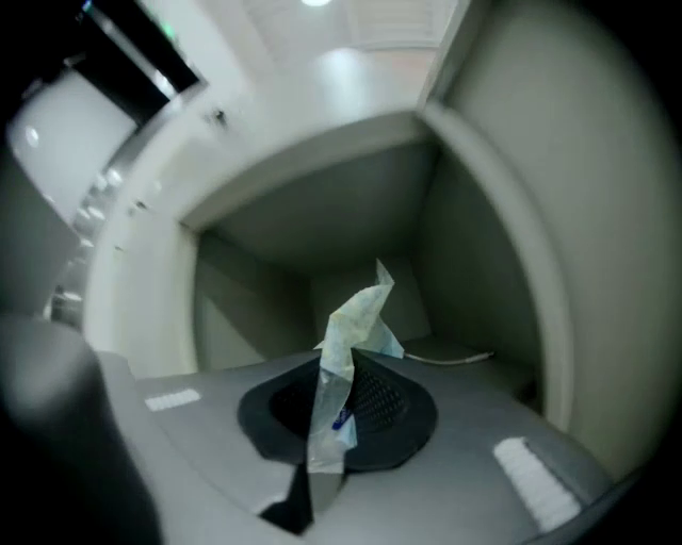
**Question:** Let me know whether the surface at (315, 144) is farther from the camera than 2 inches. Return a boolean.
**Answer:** True

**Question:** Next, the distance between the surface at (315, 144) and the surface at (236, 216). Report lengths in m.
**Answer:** Close to 0.098 metres.

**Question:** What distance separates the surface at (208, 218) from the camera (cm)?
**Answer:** I'd estimate 12.2 centimetres.

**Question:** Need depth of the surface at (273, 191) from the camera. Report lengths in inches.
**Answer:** About 4.6 inches.

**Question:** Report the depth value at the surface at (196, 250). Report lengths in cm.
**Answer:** Depth: 13.0 centimetres.

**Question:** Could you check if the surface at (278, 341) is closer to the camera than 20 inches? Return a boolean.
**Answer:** True

